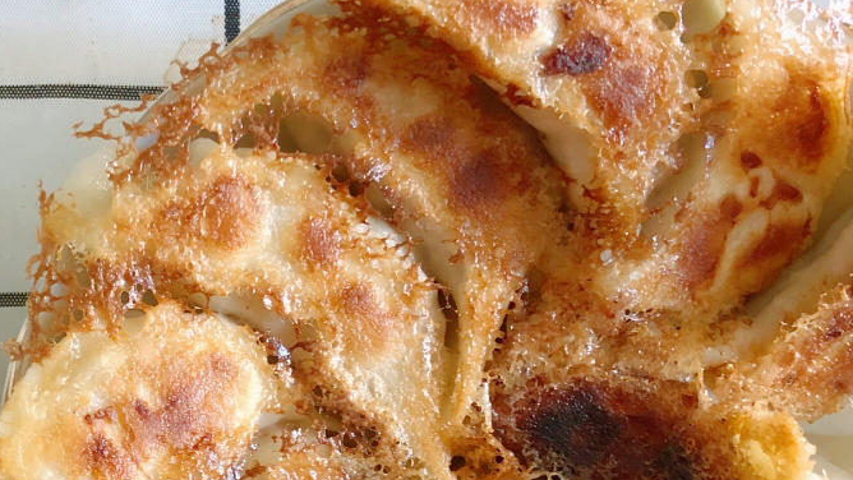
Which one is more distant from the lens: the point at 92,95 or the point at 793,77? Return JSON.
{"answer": "point at 92,95"}

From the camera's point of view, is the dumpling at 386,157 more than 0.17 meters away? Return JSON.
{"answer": true}

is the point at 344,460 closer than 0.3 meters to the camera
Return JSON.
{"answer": false}

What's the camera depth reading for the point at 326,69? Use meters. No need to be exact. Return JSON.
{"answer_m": 0.40}

